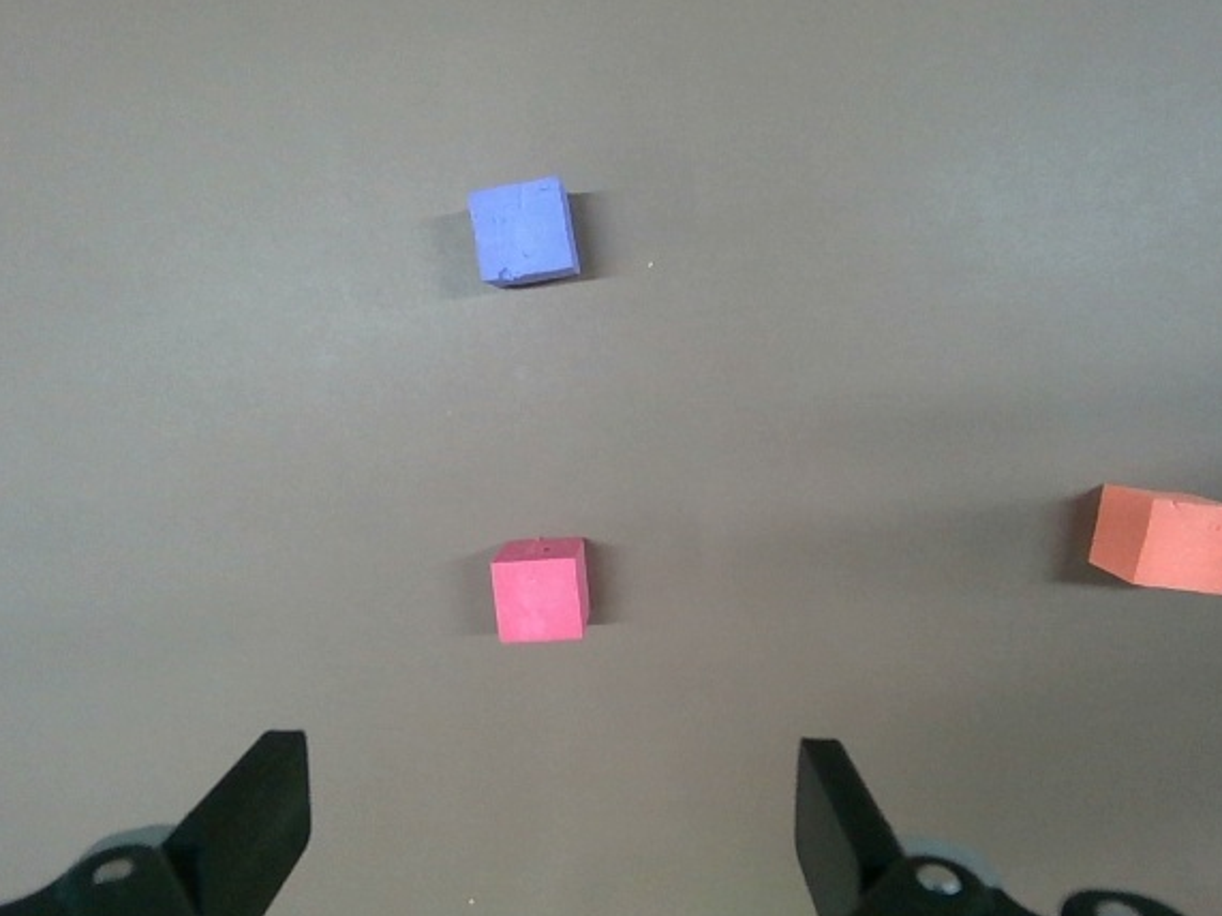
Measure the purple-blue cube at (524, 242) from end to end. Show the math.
True size ≈ 6.3 cm
Opposite edges: (514, 185), (532, 284)
Apparent size = √((532 − 514)² + (284 − 185)²) = 101 px
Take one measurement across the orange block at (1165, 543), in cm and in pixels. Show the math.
True size ≈ 6.4 cm
Opposite edges: (1159, 588), (1172, 492)
Apparent size = √((1172 − 1159)² + (588 − 492)²) = 97 px
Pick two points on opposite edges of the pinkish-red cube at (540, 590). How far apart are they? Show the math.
True size ≈ 6.4 cm
Opposite edges: (496, 594), (587, 586)
Apparent size = √((587 − 496)² + (594 − 586)²) = 91 px
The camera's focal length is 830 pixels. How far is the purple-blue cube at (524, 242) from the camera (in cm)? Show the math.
Distance from the camera = focal length × true size ÷ apparent size = 830 × 6.3 ÷ 101 = 51.8 cm
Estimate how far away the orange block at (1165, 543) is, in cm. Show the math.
Distance from the camera = focal length × true size ÷ apparent size = 830 × 6.4 ÷ 97 = 54.8 cm
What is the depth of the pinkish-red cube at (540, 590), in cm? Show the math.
Distance from the camera = focal length × true size ÷ apparent size = 830 × 6.4 ÷ 91 = 58.4 cm
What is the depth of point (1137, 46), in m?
0.55
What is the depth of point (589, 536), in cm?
62.6
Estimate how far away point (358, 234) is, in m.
0.60
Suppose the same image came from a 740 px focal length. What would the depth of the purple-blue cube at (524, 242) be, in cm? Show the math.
Distance from the camera = focal length × true size ÷ apparent size = 740 × 6.3 ÷ 101 = 46.2 cm
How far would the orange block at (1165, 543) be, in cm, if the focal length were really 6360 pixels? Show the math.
Distance from the camera = focal length × true size ÷ apparent size = 6360 × 6.4 ÷ 97 = 419.6 cm
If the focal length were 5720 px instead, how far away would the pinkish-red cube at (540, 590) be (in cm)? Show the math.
Distance from the camera = focal length × true size ÷ apparent size = 5720 × 6.4 ÷ 91 = 402.3 cm
